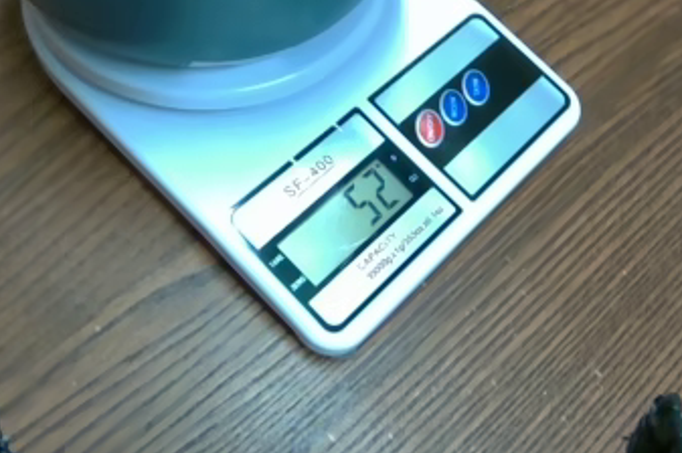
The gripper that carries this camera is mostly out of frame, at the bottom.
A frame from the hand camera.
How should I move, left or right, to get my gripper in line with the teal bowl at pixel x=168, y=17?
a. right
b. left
b
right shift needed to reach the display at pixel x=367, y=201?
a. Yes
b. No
a
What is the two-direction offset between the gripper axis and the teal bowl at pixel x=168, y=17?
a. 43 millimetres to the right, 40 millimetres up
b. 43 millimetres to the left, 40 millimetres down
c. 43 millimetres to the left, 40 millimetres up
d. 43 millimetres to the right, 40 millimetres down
c
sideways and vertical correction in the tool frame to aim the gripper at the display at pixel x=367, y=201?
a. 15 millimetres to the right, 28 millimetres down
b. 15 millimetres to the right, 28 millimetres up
a
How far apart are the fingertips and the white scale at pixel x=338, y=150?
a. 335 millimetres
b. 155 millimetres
b
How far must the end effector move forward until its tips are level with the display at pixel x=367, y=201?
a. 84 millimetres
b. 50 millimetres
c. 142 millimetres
c
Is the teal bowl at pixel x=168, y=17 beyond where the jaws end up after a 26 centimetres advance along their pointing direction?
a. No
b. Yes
a
